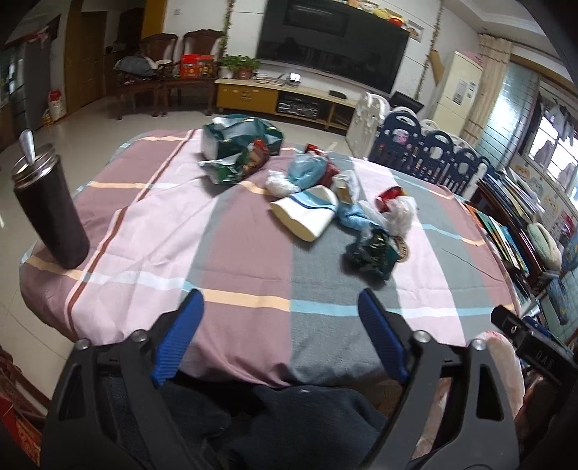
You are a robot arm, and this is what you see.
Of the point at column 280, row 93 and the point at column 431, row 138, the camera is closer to the point at column 431, row 138.
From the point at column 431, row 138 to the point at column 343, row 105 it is 1.07 m.
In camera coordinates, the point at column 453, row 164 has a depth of 1.43 m.
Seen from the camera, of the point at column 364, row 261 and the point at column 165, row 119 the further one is the point at column 165, row 119.
